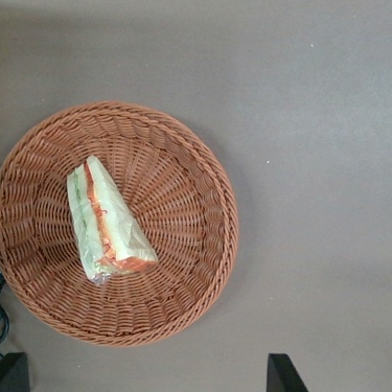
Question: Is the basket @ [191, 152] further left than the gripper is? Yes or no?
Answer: No.

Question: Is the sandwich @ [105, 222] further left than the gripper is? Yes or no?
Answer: Yes.

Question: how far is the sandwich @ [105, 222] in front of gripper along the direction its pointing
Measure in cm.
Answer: ~26.6 cm.

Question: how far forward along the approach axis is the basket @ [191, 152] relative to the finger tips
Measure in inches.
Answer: ~12.0 in.

